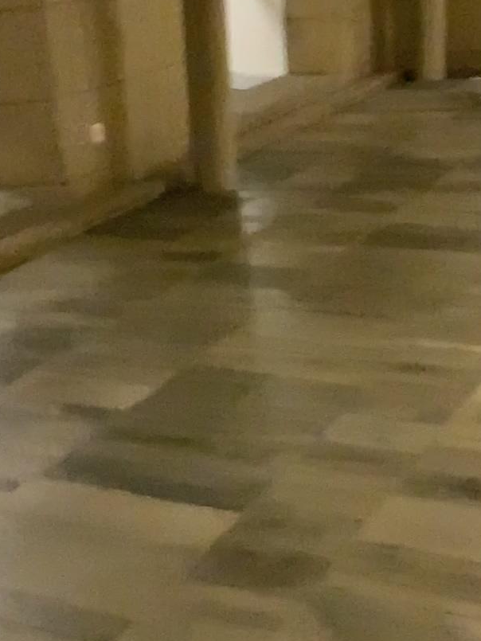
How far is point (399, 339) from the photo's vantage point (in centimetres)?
414

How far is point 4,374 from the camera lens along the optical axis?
4010 millimetres

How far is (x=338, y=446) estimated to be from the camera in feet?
11.1

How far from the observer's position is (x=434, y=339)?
4.13 meters

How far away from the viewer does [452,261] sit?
16.1ft

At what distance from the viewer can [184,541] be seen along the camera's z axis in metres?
2.95

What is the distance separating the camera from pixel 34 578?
2824 millimetres

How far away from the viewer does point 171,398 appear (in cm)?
376
